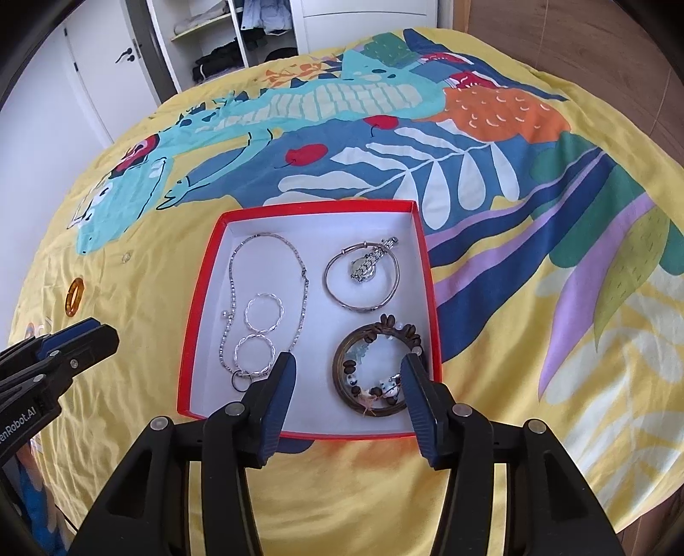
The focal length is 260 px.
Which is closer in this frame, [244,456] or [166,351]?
[244,456]

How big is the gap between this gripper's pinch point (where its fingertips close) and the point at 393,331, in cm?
8.9

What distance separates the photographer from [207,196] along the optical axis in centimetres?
32.4

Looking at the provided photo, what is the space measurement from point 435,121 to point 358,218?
10.82 inches

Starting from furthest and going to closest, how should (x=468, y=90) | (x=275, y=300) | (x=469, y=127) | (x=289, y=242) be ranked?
1. (x=468, y=90)
2. (x=469, y=127)
3. (x=289, y=242)
4. (x=275, y=300)

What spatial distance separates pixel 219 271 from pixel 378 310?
166 millimetres

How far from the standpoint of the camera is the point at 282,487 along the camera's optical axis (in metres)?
0.163

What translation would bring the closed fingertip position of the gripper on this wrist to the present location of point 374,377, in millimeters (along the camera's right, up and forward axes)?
(20, -32, 73)

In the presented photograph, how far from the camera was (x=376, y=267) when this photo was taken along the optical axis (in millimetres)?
247

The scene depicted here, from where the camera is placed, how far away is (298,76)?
557 millimetres

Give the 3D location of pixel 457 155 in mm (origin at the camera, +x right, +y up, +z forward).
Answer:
(151, 189, 309)

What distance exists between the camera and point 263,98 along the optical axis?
0.500 m

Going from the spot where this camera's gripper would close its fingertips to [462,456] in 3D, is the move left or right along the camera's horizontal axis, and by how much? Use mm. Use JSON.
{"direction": "right", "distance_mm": 28}

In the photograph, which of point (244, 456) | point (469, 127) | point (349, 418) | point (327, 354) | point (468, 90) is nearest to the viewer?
point (244, 456)

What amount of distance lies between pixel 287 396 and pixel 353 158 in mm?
311

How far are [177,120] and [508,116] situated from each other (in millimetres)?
818

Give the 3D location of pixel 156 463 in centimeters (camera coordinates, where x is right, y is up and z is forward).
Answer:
(-5.3, -4.8, 4.7)

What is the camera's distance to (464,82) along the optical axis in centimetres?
38.5

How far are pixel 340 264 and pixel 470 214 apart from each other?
153mm

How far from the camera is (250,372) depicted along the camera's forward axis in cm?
21.3

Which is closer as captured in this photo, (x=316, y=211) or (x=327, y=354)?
(x=327, y=354)

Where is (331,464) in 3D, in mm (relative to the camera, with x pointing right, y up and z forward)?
(-12, -133, 171)

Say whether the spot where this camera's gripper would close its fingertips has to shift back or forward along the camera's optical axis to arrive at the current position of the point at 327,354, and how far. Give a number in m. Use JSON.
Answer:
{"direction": "forward", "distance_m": 0.087}

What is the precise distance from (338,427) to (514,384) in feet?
0.476

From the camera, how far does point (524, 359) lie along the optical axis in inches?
7.06

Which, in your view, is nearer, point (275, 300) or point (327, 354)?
point (327, 354)

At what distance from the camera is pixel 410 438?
0.176m
